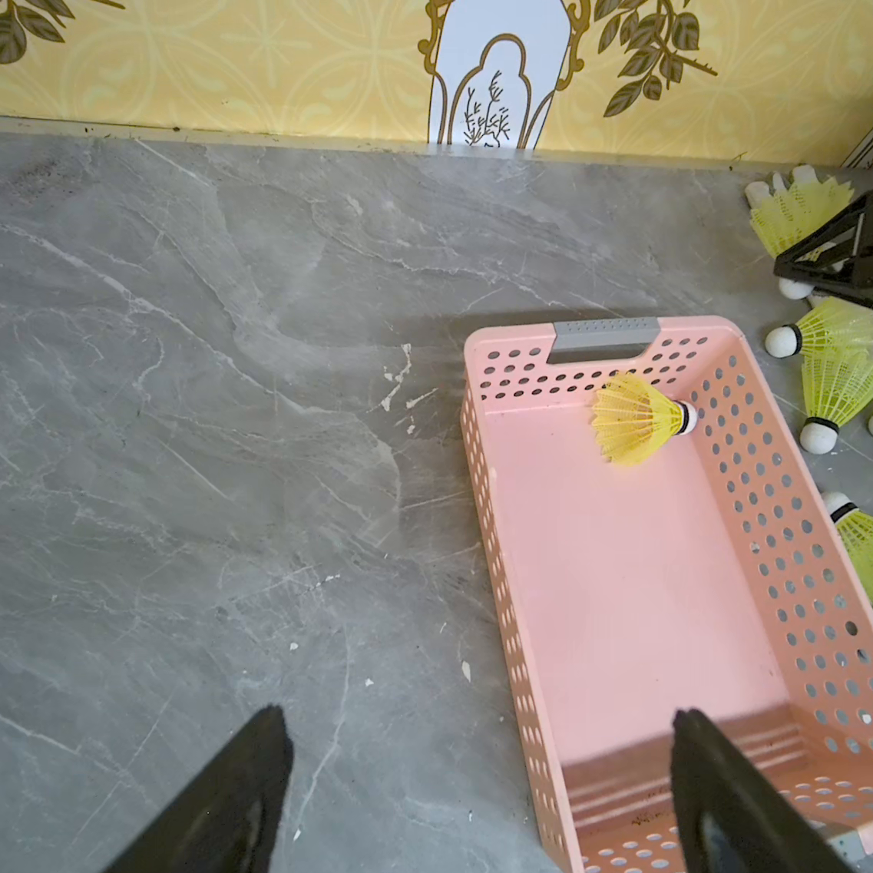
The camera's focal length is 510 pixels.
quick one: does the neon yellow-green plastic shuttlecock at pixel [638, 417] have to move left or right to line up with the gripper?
left
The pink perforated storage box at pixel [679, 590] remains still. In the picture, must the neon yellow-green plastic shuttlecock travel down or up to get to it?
down
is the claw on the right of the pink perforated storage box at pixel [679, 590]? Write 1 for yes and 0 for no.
0
